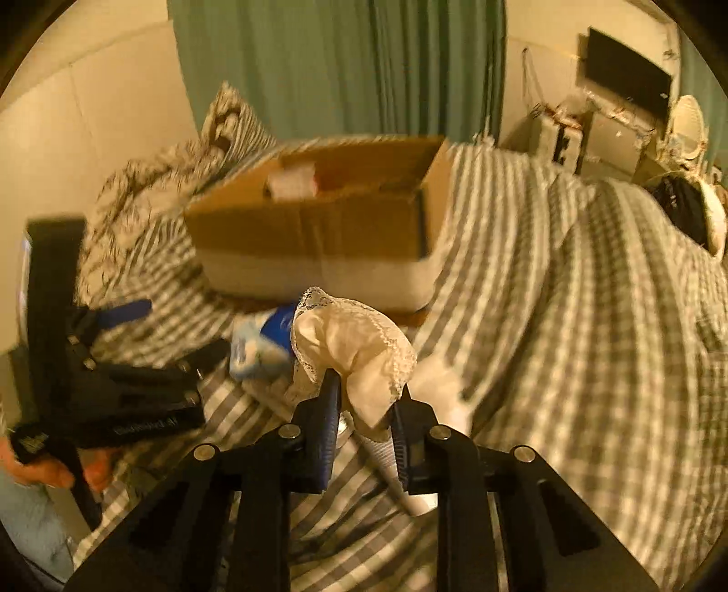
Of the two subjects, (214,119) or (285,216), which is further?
(214,119)

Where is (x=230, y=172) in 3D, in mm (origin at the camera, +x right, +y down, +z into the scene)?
(-294, -295, 521)

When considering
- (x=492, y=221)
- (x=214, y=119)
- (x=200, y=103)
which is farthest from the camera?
(x=200, y=103)

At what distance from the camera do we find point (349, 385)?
101 millimetres

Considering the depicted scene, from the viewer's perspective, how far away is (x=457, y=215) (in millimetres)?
339

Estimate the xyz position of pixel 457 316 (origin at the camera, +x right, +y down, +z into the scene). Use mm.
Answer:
(82, 9, 236)

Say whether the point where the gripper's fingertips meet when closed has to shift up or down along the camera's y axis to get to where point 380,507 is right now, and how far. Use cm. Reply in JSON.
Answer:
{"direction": "down", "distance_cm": 9.5}

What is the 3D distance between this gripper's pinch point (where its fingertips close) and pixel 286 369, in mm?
82

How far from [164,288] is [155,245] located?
0.466ft

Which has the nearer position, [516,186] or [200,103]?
[516,186]

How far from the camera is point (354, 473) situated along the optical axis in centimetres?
16.5

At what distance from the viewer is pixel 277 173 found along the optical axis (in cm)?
33.2

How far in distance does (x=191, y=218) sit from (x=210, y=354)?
0.428ft

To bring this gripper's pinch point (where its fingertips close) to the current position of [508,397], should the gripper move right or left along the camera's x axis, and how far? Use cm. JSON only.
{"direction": "right", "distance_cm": 9.9}

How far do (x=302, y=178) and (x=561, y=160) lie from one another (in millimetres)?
1657

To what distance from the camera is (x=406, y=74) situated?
1.54 meters

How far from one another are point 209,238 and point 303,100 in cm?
124.6

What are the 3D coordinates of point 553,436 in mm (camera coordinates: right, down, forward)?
(118, 81, 132)

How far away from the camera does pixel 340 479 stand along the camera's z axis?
0.535 feet

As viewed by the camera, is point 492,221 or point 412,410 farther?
point 492,221

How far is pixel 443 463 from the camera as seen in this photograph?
0.07 m

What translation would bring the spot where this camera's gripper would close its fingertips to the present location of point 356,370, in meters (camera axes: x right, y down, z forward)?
(-0.004, -0.012, -0.024)

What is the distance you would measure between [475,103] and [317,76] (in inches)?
47.21

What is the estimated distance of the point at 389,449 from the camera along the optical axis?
15.8 centimetres

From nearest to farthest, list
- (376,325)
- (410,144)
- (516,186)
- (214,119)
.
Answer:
(376,325) → (410,144) → (516,186) → (214,119)

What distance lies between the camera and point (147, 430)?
3.72 inches
